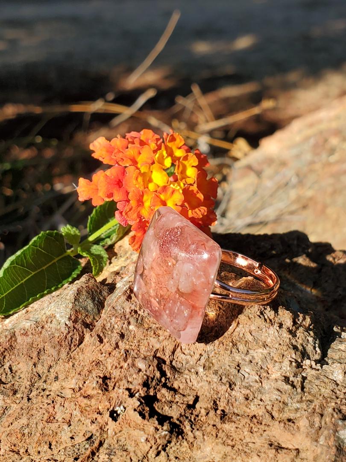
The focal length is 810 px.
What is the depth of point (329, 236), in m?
0.26
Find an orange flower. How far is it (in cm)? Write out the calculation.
Location: (151, 180)
Edges: (80, 179), (215, 193)
Size in the image = sqrt((215 - 80)^2 + (193 - 179)^2) = 136 px
Physical size ≈ 3.0 cm
Depth = focal length * physical size / size in the image = 810 * 3.0 / 136 = 17.9 cm
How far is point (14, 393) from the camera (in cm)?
17.1
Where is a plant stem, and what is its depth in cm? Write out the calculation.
Location: (92, 237)
Edges: (66, 254), (117, 220)
Size in the image = sqrt((117 - 66)^2 + (254 - 220)^2) = 61 px
Physical size ≈ 1.5 cm
Depth = focal length * physical size / size in the image = 810 * 1.5 / 61 = 19.9 cm
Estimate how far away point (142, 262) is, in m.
0.17
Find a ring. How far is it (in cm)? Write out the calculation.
Location: (190, 274)
Edges: (139, 256), (267, 302)
Size in the image = sqrt((267 - 139)^2 + (302 - 256)^2) = 136 px
Physical size ≈ 2.8 cm
Depth = focal length * physical size / size in the image = 810 * 2.8 / 136 = 16.7 cm
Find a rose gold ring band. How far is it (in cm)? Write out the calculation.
Location: (247, 293)
Edges: (216, 279), (277, 290)
Size in the image = sqrt((277 - 216)^2 + (290 - 279)^2) = 62 px
Physical size ≈ 1.3 cm
Depth = focal length * physical size / size in the image = 810 * 1.3 / 62 = 17.0 cm
